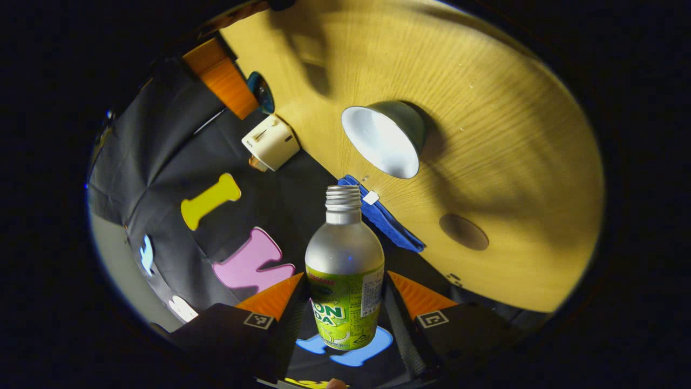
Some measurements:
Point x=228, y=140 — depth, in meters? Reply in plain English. Relative to the camera, point x=228, y=140 sits at a depth of 0.525 m.
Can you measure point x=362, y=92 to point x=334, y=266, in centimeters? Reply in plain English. Taking depth into account, point x=362, y=92 and point x=334, y=266 are 19.7 cm apart.
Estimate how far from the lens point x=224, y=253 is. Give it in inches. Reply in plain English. In this image, the depth of point x=224, y=253 is roughly 21.4 in.
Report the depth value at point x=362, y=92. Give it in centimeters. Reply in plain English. From the lens, point x=362, y=92 is about 16.2 cm away.
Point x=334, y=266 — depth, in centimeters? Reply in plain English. Point x=334, y=266 sits 10.0 cm from the camera.
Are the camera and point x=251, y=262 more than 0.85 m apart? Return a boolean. False
